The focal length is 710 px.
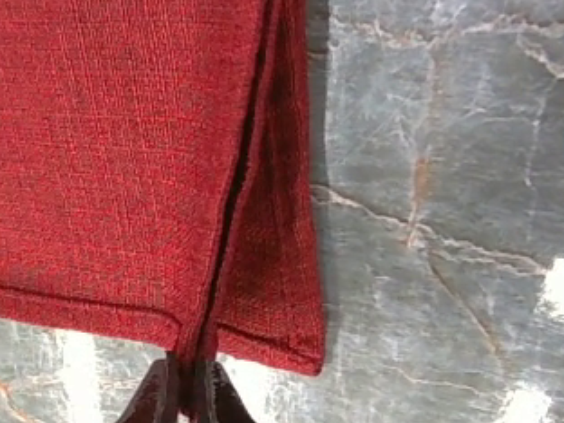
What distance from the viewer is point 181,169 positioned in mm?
159

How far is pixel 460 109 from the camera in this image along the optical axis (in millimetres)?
136

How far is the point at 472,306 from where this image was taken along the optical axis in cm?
15.3

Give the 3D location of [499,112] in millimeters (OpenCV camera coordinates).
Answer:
(39, -17, 134)

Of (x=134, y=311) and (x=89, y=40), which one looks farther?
(x=134, y=311)

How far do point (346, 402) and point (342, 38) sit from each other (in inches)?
3.53

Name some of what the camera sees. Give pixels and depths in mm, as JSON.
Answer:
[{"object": "narrow strip", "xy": [295, 203], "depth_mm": 153}]

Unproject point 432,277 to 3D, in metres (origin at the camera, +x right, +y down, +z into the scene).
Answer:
(0.032, 0.014, 0.154)

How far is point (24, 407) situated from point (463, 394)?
14.9 cm

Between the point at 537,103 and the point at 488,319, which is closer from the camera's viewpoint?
the point at 537,103

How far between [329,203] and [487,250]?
0.108ft

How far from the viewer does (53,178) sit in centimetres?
17.4

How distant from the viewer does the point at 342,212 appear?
15.4cm

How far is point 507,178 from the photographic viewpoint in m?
0.14

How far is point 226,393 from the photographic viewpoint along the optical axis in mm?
118

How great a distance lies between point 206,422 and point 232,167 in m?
0.06

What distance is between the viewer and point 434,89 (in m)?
0.14

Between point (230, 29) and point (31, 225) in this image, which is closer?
point (230, 29)
